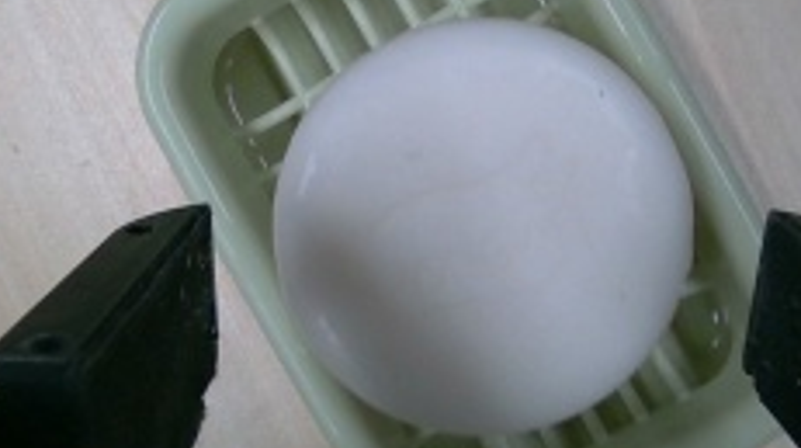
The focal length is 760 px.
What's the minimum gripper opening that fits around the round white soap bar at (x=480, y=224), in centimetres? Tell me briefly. Roughly 6.3 cm.
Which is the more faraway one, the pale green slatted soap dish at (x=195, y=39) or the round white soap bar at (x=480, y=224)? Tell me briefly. The more distant is the pale green slatted soap dish.
